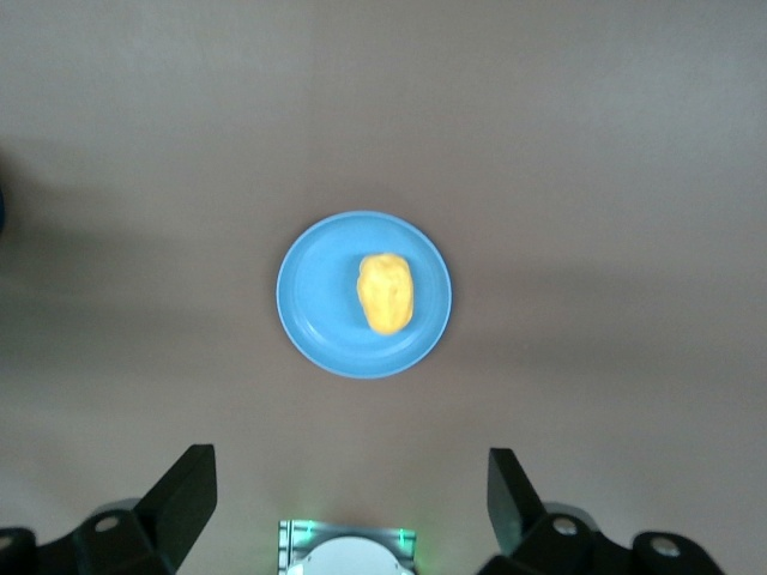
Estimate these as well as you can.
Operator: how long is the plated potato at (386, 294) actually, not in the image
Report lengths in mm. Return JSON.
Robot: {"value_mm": 88}
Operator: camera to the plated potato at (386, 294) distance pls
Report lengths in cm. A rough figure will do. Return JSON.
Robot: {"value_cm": 49}
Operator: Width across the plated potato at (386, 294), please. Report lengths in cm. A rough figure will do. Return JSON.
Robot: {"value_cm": 6}
